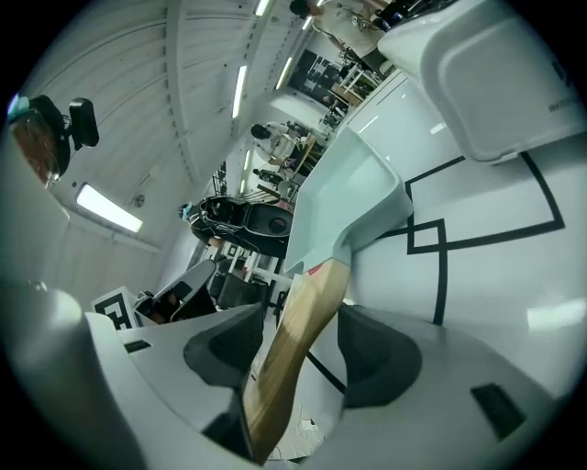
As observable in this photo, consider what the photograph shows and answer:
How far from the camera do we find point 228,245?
2.87 meters

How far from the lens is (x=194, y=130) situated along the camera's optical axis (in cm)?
205.0

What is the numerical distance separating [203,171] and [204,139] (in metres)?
0.96

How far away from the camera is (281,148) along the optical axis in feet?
6.30

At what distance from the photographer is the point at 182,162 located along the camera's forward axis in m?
2.24

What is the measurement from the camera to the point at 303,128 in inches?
163.77

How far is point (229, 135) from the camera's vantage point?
352.4 cm

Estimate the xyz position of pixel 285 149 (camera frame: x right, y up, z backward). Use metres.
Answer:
(-0.175, 1.369, -1.942)

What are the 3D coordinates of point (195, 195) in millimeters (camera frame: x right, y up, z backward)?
(-2680, 1092, -3121)

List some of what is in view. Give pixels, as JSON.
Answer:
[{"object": "wooden handle", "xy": [298, 312]}]

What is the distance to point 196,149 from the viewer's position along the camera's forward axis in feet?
8.09

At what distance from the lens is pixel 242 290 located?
199.9 centimetres

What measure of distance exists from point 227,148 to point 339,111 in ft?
12.82

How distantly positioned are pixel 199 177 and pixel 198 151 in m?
0.65
